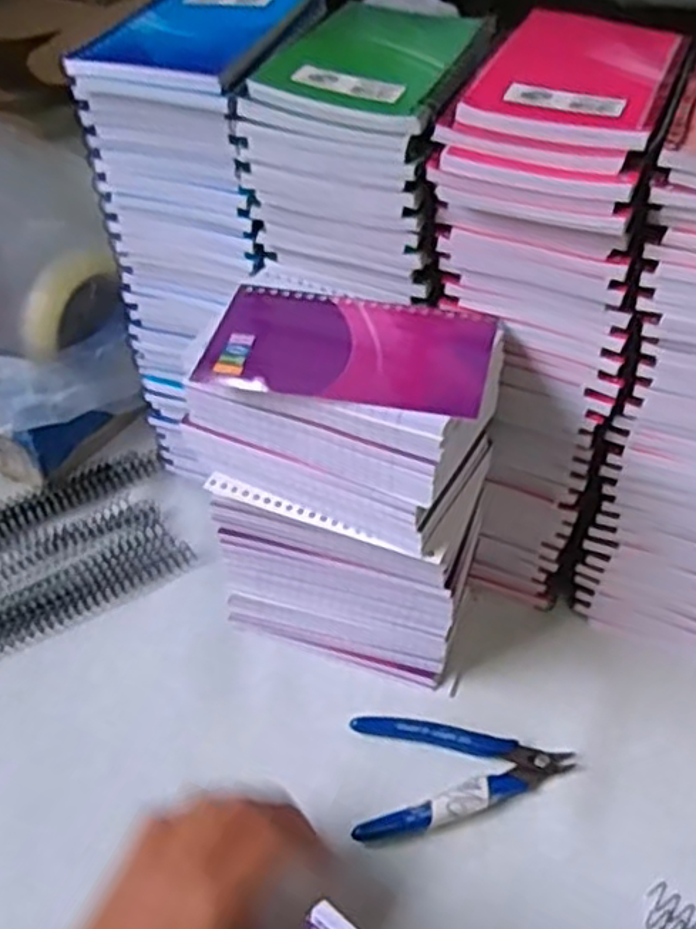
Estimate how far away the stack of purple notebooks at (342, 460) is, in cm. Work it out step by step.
Edge pixels: (342, 298), (342, 658)
Actual size across the line of sight ≈ 20.0 cm
Size in the image = 658 − 298 = 360 px
Focal length ≈ 890 px
Depth = focal length × actual size ÷ size in the image = 890 × 20.0 ÷ 360 = 49.4 cm
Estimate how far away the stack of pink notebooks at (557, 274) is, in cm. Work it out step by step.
Edge pixels: (579, 13), (473, 579)
Actual size across the line of sight ≈ 32.0 cm
Size in the image = √((579 − 473)² + (579 − 13)²) = 576 px
Depth = focal length × actual size ÷ size in the image = 890 × 32.0 ÷ 576 = 49.4 cm
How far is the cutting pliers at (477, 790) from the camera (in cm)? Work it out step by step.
Edge pixels: (351, 834), (575, 755)
Actual size across the line of sight ≈ 12.8 cm
Size in the image = √((575 − 351)² + (834 − 755)²) = 238 px
Depth = focal length × actual size ÷ size in the image = 890 × 12.8 ÷ 238 = 47.9 cm
